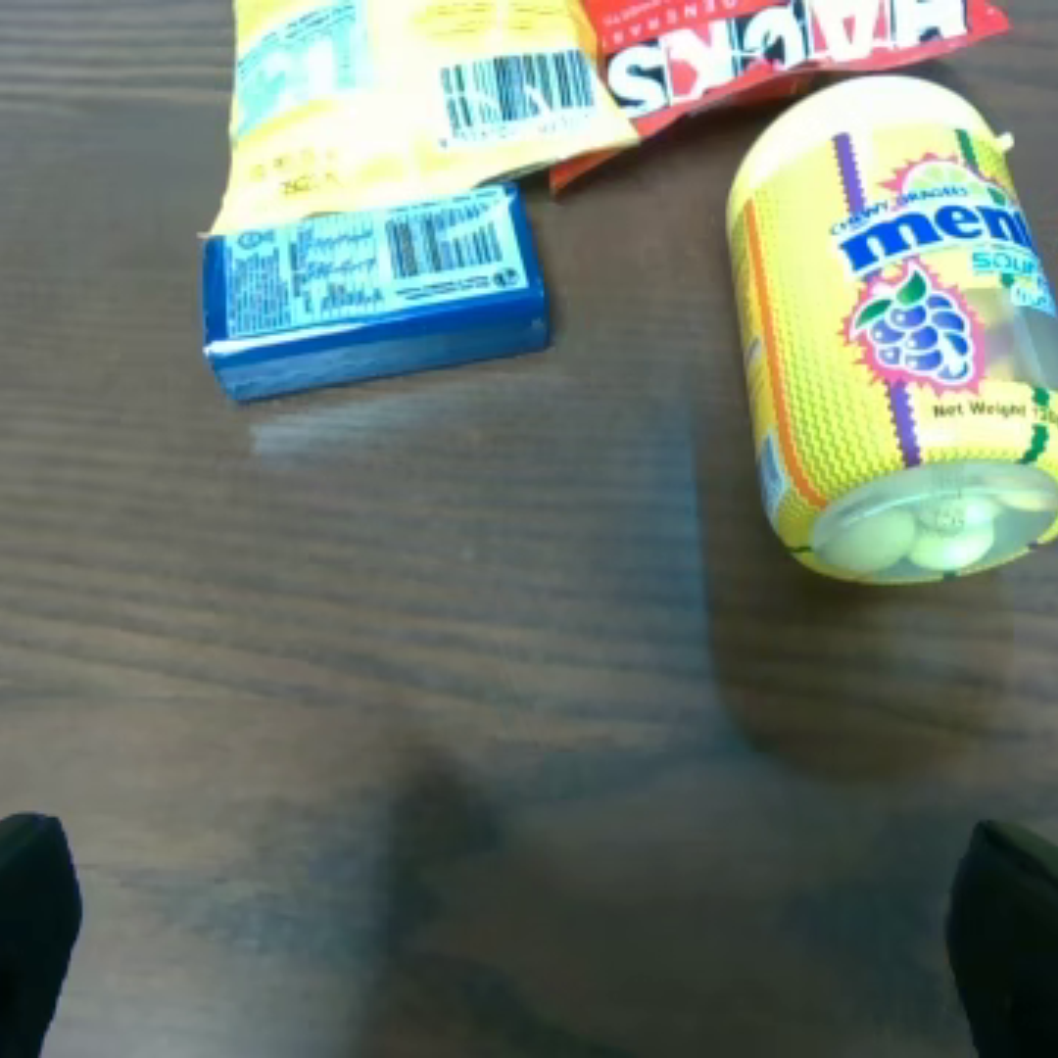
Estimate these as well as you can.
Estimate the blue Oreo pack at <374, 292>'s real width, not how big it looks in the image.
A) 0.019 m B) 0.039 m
B) 0.039 m

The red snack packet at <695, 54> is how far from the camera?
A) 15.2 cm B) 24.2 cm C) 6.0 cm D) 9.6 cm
B) 24.2 cm

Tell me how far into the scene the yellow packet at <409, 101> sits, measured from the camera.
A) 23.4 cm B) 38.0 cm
A) 23.4 cm

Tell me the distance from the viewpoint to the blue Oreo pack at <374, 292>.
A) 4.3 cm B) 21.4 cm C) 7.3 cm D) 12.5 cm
B) 21.4 cm

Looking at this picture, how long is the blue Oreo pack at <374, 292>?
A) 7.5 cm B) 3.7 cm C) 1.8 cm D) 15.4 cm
A) 7.5 cm

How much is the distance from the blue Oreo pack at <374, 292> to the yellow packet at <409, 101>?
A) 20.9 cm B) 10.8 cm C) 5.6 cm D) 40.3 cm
C) 5.6 cm

